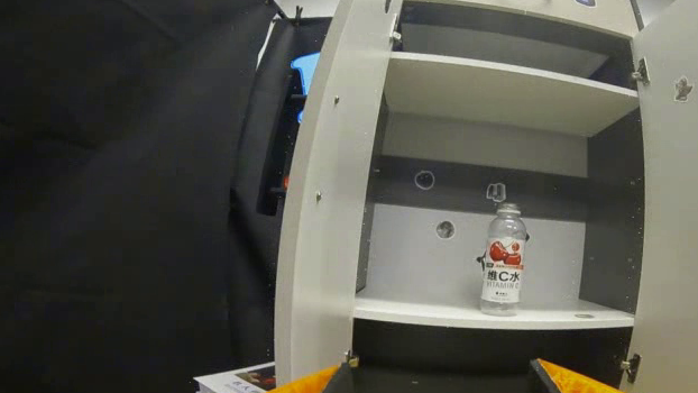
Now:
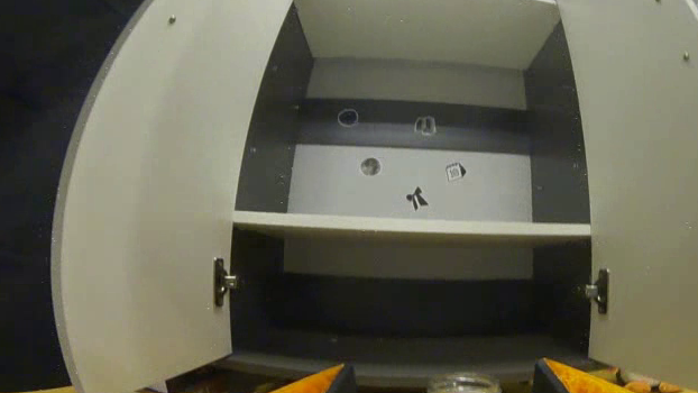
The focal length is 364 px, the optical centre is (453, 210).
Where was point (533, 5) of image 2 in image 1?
[616, 95]
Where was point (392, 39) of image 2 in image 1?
[471, 107]
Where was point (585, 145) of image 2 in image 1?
[642, 249]
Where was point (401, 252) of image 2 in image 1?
hidden
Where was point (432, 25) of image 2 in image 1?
[514, 100]
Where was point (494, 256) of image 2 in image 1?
hidden
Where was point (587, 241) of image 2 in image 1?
[629, 330]
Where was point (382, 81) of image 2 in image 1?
[456, 143]
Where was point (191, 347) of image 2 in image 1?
out of view
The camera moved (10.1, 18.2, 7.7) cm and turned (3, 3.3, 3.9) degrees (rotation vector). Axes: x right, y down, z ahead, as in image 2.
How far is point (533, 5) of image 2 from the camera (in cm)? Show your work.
Same point in image 1: (616, 95)
Lens distortion: too large to triangulate
Depth by eye ≈ 52.0 cm
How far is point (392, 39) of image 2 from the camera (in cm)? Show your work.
Same point in image 1: (471, 107)
Lens distortion: too large to triangulate
Depth by eye ≈ 63.6 cm
